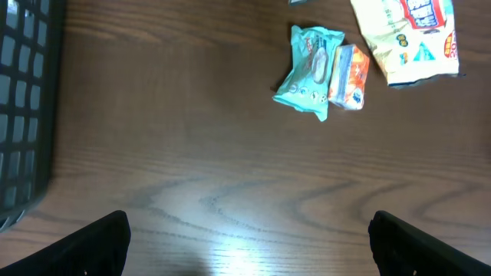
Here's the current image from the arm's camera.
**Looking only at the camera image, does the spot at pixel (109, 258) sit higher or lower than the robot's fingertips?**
Lower

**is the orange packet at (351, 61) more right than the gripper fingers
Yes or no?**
Yes

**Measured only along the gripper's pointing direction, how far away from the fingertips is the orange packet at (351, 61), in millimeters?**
248 mm

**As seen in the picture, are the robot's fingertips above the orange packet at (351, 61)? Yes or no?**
No

